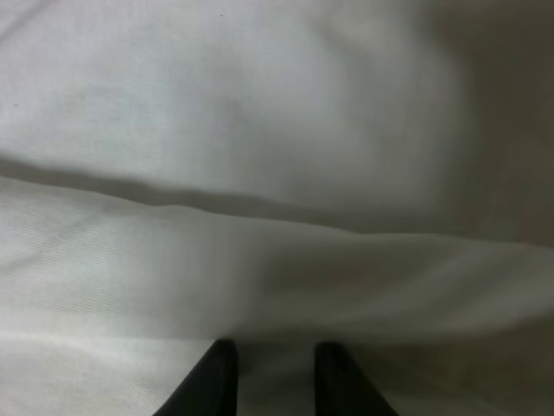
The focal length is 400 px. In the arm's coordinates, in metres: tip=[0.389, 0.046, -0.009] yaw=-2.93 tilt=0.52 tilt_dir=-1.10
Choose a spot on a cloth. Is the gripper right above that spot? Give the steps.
Cloth: at (194, 147)
Going straight down, the gripper lands at: (277, 363)
Error right in the picture ≈ -0.023 m
Error up in the picture ≈ 0.055 m
Picture right, in the arm's axes = (cos(yaw), sin(yaw)) = (cos(-2.93), sin(-2.93)) = (-0.978, -0.210)
Picture up, in the arm's axes = (-sin(yaw), cos(yaw)) = (0.210, -0.978)
Move = error right × picture right + error up × picture up = -0.023 × (-0.978, -0.210) + 0.055 × (0.210, -0.978) = (0.034, -0.049) m
New position = tip + move = (0.389, 0.046) + (0.034, -0.049) = (0.423, -0.003) m
Distance to move = √(0.034² + (-0.049)²) = 0.060 m
Lined up (within 0.02 m)? 0.060 ≥ 0.02, so no
